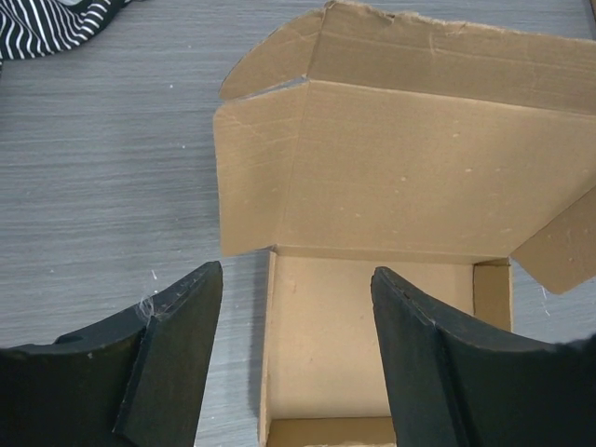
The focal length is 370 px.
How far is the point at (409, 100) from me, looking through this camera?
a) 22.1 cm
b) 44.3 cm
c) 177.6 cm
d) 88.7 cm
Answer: a)
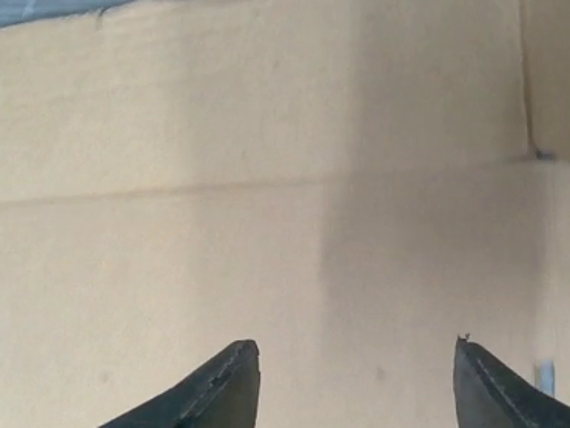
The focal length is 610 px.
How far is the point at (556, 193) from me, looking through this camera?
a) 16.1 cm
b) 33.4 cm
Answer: a)
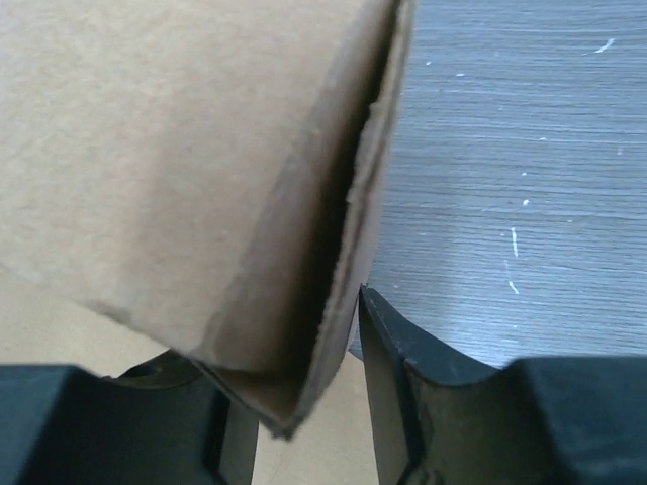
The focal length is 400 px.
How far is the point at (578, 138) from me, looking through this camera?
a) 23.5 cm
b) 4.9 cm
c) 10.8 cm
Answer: a)
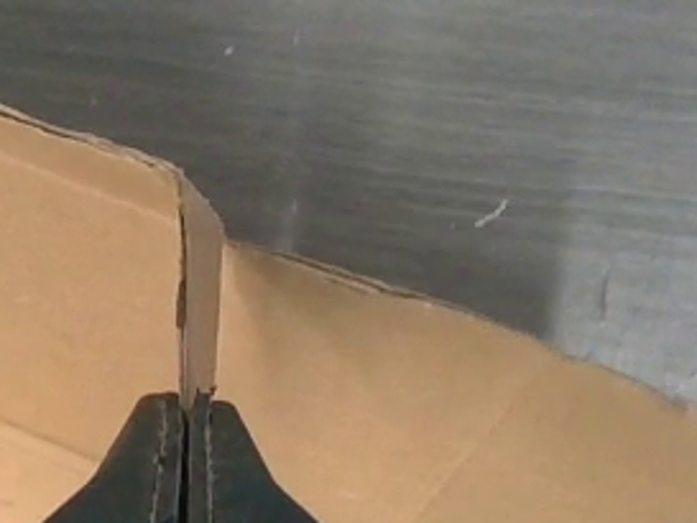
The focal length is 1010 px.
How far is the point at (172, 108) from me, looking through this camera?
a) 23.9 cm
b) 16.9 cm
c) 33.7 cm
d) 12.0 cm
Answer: c)
